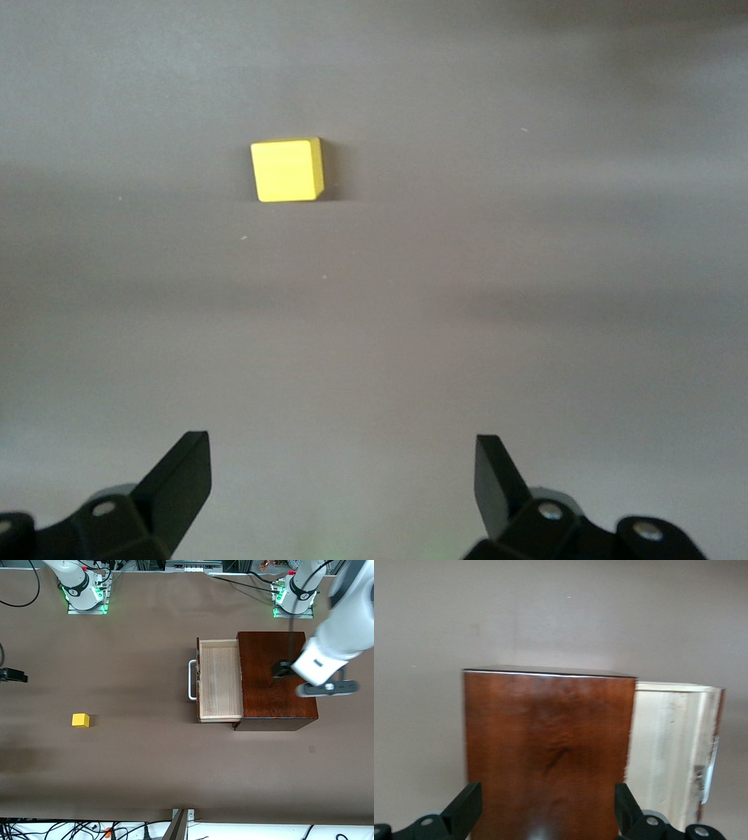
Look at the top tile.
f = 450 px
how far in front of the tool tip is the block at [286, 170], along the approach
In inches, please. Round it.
Approximately 9in.
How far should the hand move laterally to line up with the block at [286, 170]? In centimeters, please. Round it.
6cm left, more or less.
